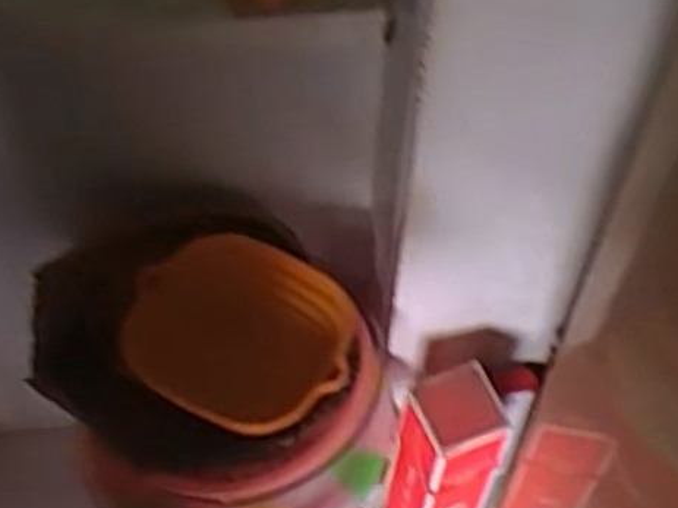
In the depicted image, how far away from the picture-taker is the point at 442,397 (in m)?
1.163

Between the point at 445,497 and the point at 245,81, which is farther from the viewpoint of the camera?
the point at 445,497

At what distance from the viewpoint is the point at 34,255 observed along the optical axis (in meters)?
1.146

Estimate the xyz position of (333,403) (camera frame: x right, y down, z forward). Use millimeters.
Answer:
(-6, 148, 1052)

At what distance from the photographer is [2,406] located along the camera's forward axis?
1340 millimetres

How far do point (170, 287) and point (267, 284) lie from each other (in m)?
0.096

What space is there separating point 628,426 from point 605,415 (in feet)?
0.106

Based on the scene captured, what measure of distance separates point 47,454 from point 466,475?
723 millimetres

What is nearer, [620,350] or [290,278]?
[290,278]

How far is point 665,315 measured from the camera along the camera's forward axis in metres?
1.241

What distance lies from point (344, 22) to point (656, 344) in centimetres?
57.3

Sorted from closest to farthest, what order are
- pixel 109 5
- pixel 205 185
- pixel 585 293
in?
pixel 109 5 < pixel 205 185 < pixel 585 293

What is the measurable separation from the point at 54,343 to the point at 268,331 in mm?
202

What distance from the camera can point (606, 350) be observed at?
4.196 ft

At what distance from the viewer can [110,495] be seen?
44.99 inches

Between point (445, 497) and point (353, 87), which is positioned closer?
point (353, 87)

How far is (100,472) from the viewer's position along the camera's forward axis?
113.9cm

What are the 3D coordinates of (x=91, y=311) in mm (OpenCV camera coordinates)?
(-233, 54, 1021)

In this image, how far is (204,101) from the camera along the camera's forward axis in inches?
41.02

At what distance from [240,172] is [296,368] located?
22.9 cm

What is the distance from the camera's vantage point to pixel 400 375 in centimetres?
130.8

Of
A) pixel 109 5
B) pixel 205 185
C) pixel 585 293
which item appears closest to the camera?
pixel 109 5

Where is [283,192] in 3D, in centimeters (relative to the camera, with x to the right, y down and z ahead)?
(-6.0, -6.7, 116.5)
